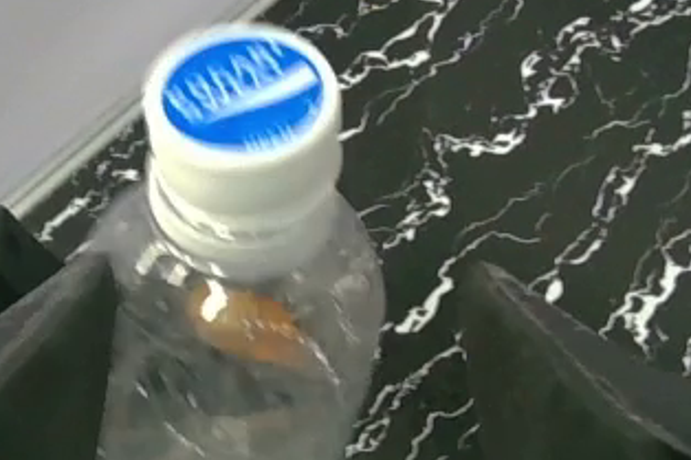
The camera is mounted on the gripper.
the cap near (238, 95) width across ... 1.1 inches.
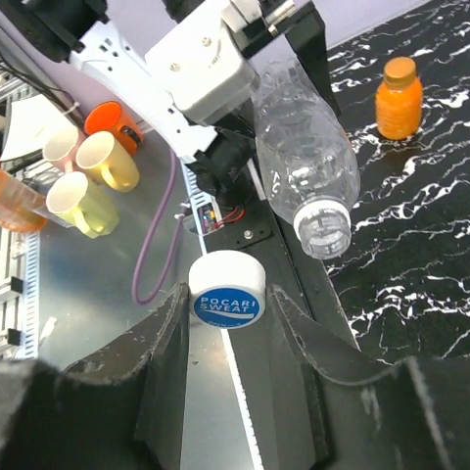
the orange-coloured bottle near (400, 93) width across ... 2.4 inches.
